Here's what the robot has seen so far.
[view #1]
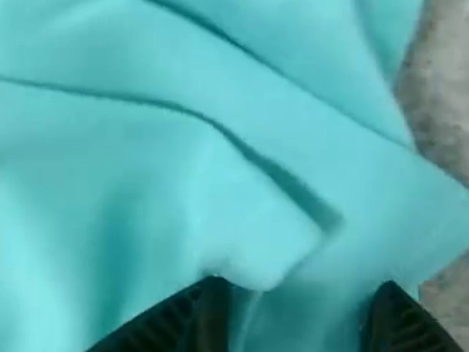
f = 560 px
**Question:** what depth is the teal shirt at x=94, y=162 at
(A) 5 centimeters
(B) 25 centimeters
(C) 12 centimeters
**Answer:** C

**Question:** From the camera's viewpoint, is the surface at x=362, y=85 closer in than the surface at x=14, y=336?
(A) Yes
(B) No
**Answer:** A

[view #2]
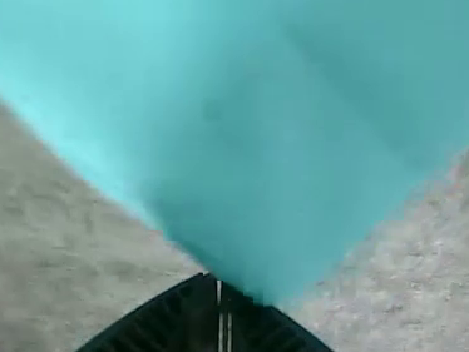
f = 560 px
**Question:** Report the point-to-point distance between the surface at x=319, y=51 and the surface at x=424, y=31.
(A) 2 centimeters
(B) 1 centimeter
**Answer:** A

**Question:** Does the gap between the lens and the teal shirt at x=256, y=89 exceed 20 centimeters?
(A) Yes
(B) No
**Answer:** B

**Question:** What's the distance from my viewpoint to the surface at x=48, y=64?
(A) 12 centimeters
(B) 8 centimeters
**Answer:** A

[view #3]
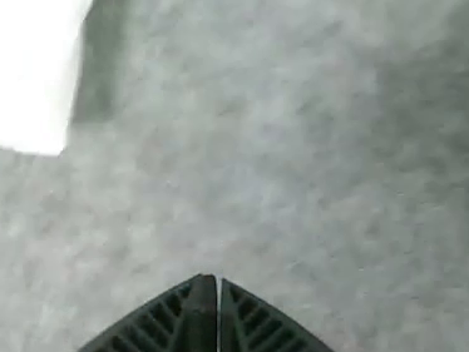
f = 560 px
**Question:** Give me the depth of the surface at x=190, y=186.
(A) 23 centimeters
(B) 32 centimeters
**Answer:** A

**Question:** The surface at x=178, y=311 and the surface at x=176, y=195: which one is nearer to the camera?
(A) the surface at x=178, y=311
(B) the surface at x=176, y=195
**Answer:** A

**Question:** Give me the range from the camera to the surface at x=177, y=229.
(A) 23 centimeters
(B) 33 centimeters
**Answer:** A

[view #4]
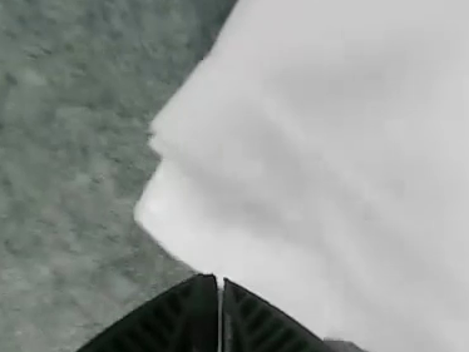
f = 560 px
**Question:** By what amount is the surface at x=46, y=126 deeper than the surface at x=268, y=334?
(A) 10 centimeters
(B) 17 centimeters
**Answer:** A

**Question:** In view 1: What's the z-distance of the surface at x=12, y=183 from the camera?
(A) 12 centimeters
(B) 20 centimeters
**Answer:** A

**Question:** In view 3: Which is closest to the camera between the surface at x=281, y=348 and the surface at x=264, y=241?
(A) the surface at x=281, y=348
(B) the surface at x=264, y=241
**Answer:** A

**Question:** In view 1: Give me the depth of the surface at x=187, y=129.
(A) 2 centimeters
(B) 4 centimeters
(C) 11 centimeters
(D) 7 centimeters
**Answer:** C

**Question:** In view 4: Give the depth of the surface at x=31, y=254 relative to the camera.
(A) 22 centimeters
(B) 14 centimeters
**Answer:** A

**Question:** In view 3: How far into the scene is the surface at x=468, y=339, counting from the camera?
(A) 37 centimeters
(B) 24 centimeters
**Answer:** B

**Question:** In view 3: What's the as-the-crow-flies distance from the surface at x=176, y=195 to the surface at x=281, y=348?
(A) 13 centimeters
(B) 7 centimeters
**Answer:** A

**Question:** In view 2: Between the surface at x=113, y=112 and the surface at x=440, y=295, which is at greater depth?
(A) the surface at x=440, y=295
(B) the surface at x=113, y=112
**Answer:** A

